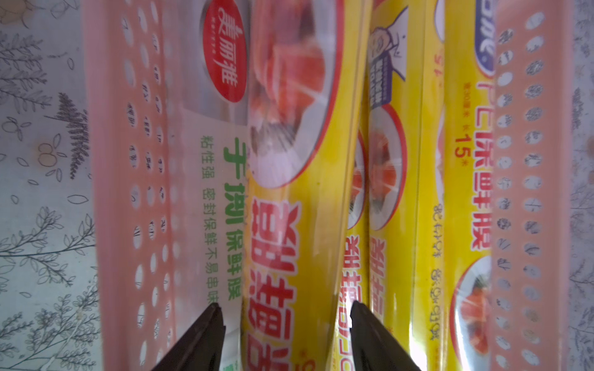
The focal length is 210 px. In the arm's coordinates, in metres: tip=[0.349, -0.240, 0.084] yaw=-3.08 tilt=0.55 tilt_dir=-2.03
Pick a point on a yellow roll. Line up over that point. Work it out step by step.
Yellow roll: pixel (289, 209)
Spot straight below the gripper: (290, 308)
Error right in the picture ≈ -0.008 m
Error up in the picture ≈ 0.045 m
Picture right, in the arm's axes = (cos(yaw), sin(yaw)) = (cos(-3.08), sin(-3.08)) = (-0.998, -0.062)
Picture up, in the arm's axes = (-sin(yaw), cos(yaw)) = (0.062, -0.998)
Move = error right × picture right + error up × picture up = -0.008 × (-0.998, -0.062) + 0.045 × (0.062, -0.998) = (0.011, -0.044) m
New position = tip + move = (0.349, -0.240) + (0.011, -0.044) = (0.360, -0.284) m
Length of the move = √(0.011² + (-0.044)²) = 0.045 m
Lined up already (within 0.02 m)? 0.045 ≥ 0.02, so no
